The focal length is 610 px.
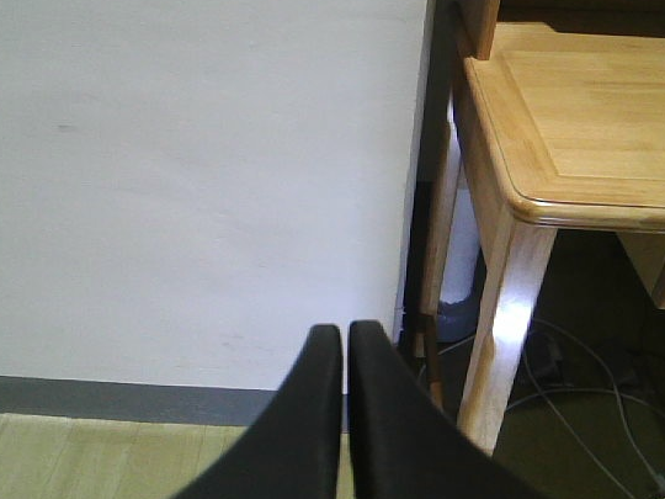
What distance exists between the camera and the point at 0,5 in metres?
0.696

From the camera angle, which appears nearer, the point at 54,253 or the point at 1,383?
the point at 54,253

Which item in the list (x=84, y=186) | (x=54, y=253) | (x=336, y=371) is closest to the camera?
(x=336, y=371)

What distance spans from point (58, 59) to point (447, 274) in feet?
2.687

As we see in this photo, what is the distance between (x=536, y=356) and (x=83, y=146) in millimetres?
999

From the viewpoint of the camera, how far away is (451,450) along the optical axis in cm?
7.6

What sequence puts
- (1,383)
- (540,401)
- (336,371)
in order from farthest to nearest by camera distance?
(540,401) > (1,383) > (336,371)

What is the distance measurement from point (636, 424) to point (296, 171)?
2.891ft

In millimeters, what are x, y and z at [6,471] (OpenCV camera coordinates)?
(-565, 384, 1105)

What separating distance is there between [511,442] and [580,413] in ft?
0.554

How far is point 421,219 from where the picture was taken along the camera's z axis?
117.9cm

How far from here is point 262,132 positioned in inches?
30.89

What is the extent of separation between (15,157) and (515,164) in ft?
2.174

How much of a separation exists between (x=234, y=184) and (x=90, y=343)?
428mm

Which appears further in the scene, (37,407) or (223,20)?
(37,407)

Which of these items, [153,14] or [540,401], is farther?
[540,401]

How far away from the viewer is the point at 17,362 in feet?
3.601

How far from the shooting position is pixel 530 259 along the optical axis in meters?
0.539

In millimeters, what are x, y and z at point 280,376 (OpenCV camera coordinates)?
(-91, 221, 1086)

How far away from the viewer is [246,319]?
3.286 feet

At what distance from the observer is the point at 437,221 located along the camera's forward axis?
3.649 feet

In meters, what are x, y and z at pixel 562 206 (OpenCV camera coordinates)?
(0.181, -0.034, 0.479)

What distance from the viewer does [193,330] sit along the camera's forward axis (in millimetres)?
1025
